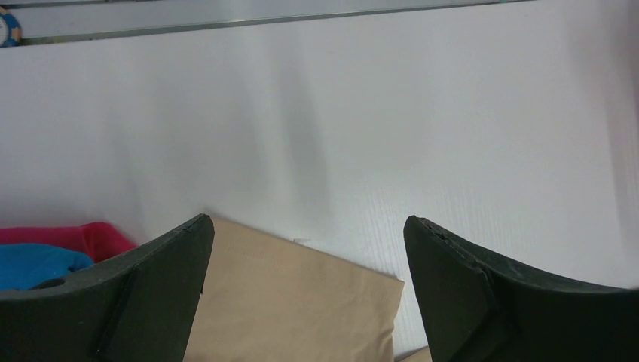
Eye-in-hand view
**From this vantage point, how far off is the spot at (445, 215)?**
Around 29.8 cm

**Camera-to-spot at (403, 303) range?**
Around 29.1 cm

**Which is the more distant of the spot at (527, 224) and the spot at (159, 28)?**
The spot at (527, 224)

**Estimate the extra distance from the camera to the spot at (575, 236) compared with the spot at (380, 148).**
Around 4.9 cm

